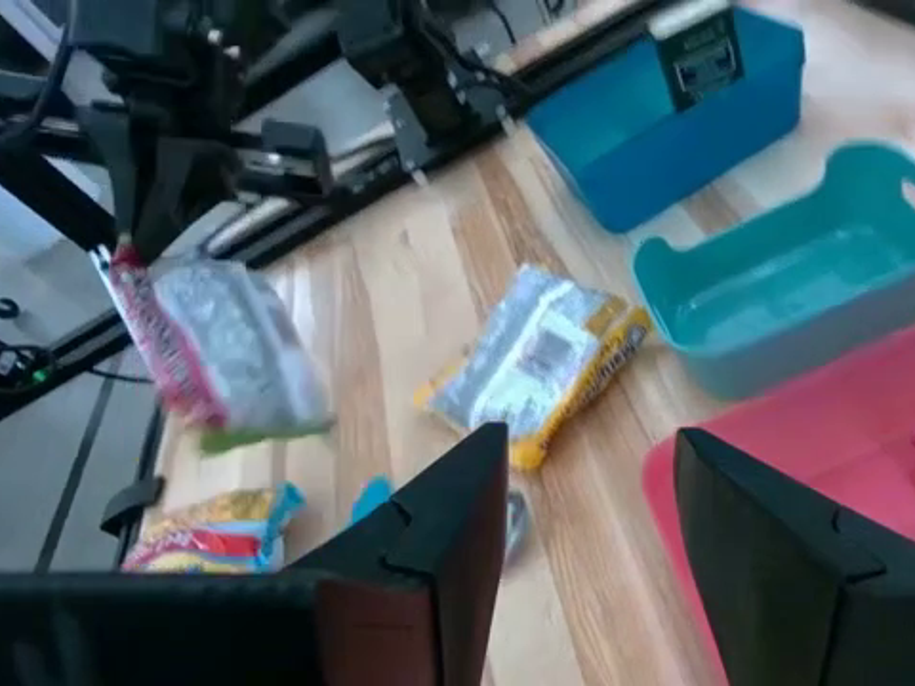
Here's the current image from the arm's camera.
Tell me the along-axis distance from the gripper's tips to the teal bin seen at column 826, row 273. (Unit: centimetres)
26.2
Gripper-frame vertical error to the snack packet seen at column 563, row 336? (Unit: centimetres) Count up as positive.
-6.9
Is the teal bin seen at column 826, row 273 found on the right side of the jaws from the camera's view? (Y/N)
Y
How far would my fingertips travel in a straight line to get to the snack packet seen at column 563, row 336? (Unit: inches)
10.3
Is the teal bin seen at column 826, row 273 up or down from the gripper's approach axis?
down
